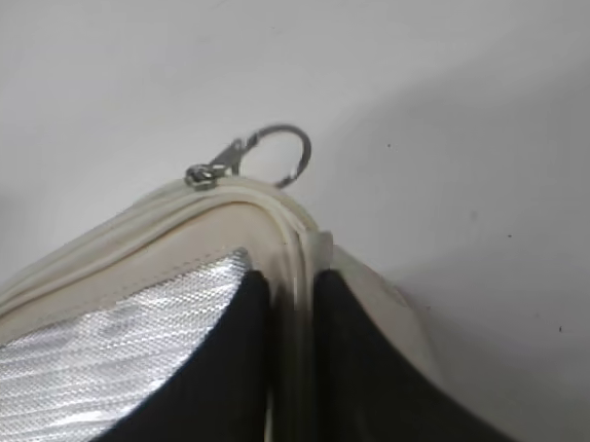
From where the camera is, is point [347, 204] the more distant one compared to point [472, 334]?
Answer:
Yes
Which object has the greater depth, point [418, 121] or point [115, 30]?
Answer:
Point [115, 30]
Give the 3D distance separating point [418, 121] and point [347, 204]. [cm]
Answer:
Approximately 5.1 cm
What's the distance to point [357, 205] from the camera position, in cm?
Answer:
Approximately 23.8 cm
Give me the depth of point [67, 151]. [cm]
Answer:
Approximately 35.3 cm
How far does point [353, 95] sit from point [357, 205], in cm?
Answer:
Approximately 6.1 cm
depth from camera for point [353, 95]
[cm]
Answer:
Approximately 25.9 cm
